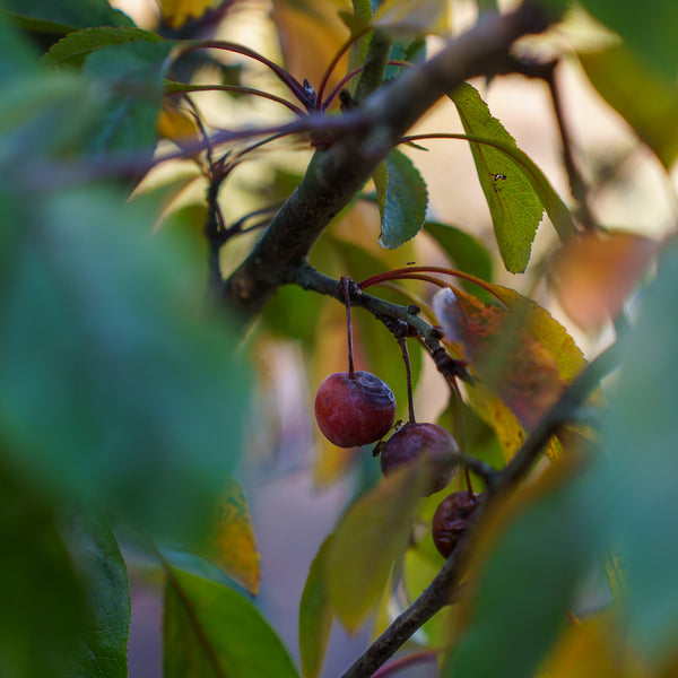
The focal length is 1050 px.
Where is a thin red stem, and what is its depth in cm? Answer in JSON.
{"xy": [426, 270], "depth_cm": 21.0}
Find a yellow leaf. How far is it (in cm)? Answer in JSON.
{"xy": [236, 540], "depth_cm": 22.3}
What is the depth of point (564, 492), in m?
0.13
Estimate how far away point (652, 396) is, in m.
0.13
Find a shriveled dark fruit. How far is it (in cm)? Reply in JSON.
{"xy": [354, 408], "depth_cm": 19.6}
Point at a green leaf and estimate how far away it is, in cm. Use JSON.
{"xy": [501, 181], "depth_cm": 21.2}
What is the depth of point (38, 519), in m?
0.15
